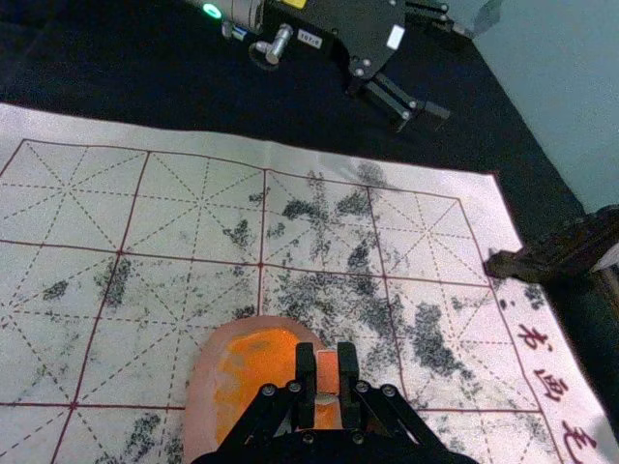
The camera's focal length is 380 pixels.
Input: Give me the depth of the spot at pixel 458,114. Round it.
Output: I'd estimate 48 centimetres.
Input: How far is it from the spot at pixel 458,114 over to the block located at 327,372? Round it.
Output: Looks like 43 centimetres.
Input: From the camera's point of view, which is nearer: the spot at pixel 485,173 or the spot at pixel 462,61?
Output: Should be the spot at pixel 485,173.
Input: So how far away from us is the spot at pixel 395,28 in this picture? Round it.
Output: Depth: 26 centimetres.
Input: Range to the block located at 327,372? Round it.
Output: I'd say 16 centimetres.
Input: Find the depth of the spot at pixel 126,127. Round it.
Output: About 34 centimetres.
Input: What is the depth value of the spot at pixel 488,396? Round it.
Output: Somewhere near 26 centimetres.
Input: does the camera sit more than 30 centimetres from the spot at pixel 509,182
Reply YES or NO.
Output: YES
